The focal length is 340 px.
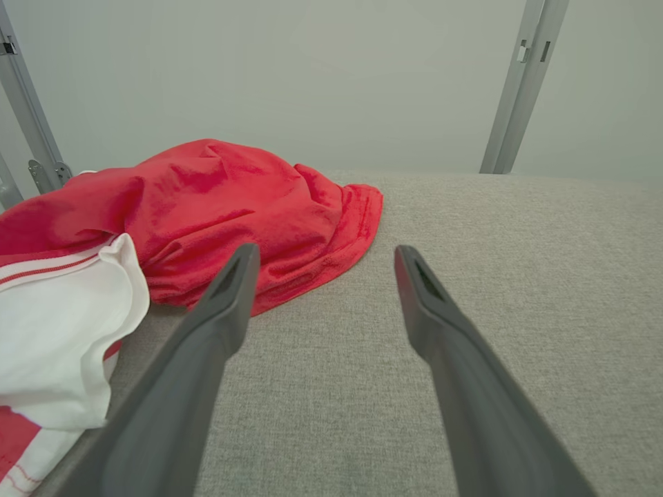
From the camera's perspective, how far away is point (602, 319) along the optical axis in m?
0.234

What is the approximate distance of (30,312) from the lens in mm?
175

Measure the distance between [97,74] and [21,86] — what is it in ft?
0.586

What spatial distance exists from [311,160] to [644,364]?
0.633 meters

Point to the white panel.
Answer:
(36, 324)

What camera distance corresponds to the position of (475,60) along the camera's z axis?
2.029 feet

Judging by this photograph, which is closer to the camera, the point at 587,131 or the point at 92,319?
the point at 92,319

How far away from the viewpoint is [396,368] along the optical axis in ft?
0.662

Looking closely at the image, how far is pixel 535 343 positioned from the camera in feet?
0.715

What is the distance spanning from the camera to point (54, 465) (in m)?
0.151

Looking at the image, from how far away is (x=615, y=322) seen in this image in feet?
0.762

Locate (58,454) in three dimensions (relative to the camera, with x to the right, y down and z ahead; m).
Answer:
(-0.131, 0.100, 0.151)

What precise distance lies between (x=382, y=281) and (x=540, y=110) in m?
0.641

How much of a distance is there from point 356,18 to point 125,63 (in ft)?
1.494

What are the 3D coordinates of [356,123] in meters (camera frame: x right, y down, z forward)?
(0.052, -0.258, 0.689)

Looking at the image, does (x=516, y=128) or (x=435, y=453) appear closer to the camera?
(x=435, y=453)

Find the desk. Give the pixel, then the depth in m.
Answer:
(561, 276), 0.266 m

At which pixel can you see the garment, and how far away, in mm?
(229, 201), 267 mm

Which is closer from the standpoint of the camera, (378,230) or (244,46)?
(378,230)

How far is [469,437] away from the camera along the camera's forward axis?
6.3 cm

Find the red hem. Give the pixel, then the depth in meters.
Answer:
(353, 228), 0.306 meters
